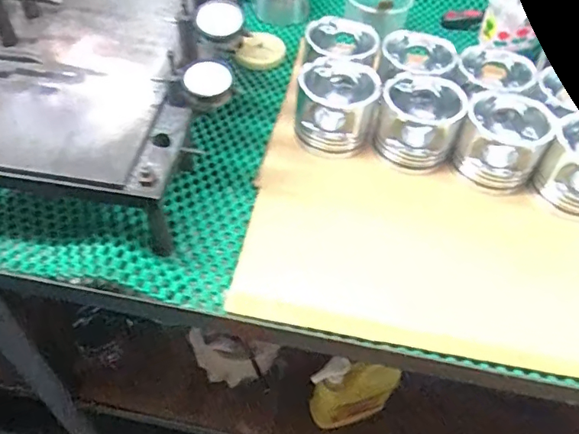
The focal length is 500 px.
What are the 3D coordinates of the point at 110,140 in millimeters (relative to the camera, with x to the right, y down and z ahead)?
(-199, -84, 556)

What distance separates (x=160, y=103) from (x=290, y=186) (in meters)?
0.210

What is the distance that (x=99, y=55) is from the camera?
25.47 inches

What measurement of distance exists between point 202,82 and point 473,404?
0.781m

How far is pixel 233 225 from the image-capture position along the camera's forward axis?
2.158 feet

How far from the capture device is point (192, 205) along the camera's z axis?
2.219 feet

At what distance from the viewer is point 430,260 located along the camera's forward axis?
0.796 m

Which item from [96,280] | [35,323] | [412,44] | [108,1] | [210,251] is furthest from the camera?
[35,323]

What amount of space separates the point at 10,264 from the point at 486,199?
25.79 inches

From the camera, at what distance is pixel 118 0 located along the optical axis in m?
0.705

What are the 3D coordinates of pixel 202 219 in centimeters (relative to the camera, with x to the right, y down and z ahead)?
(-11.6, 0.4, 66.6)

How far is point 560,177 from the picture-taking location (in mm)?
665

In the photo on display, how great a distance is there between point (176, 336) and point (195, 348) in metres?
0.103

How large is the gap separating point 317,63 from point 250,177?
19.4 cm

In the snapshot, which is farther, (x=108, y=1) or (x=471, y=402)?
(x=471, y=402)

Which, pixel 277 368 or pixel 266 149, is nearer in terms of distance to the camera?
pixel 266 149

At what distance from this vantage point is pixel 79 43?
66.6 centimetres

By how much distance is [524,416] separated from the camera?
3.064 ft

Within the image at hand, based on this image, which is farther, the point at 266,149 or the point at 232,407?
the point at 232,407

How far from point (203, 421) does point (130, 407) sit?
14.3 centimetres

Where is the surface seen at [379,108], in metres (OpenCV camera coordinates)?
(0.127, -0.154, 0.708)

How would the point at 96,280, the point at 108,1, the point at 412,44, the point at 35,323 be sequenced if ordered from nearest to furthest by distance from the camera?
the point at 96,280
the point at 108,1
the point at 412,44
the point at 35,323

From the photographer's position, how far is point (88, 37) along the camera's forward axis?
0.667 m
